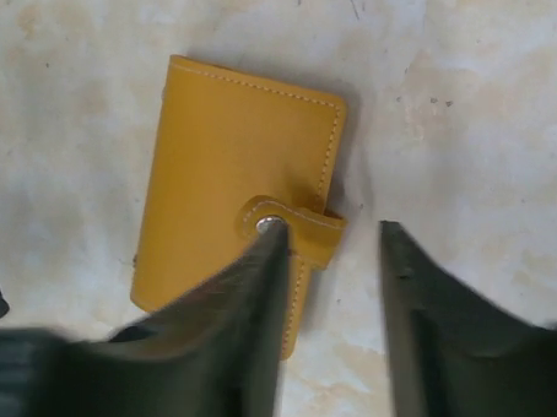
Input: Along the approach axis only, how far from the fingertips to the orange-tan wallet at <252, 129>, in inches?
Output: 2.2 in
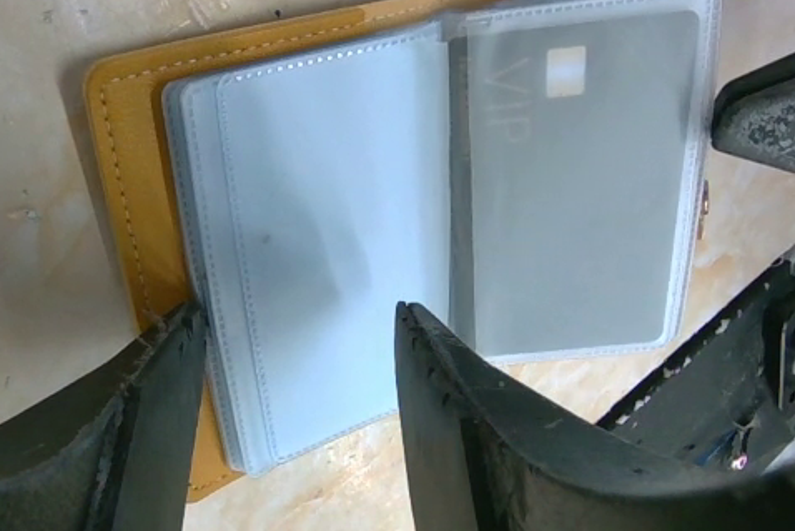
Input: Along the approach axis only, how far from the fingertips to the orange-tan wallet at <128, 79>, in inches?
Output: 0.9 in
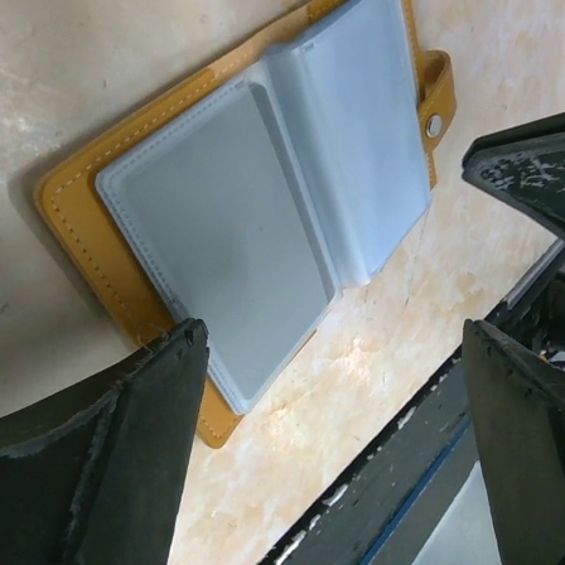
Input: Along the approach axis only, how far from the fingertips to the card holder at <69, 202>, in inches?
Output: 0.3 in
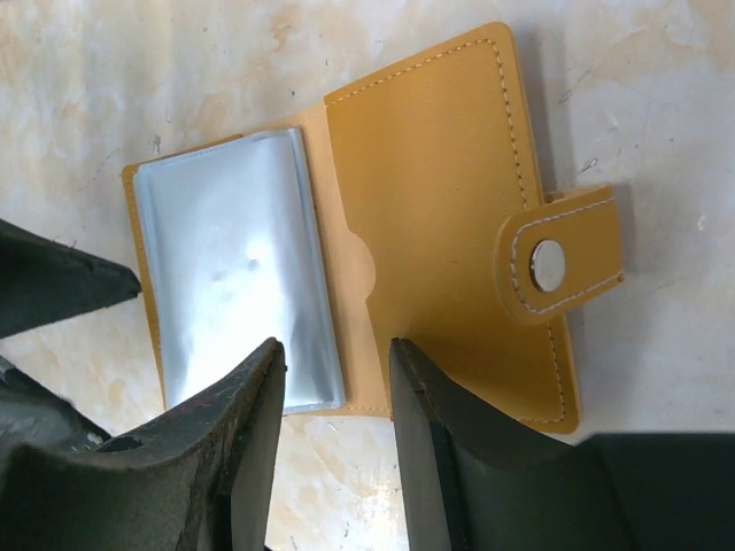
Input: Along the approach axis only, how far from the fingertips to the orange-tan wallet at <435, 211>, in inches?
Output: 0.8 in
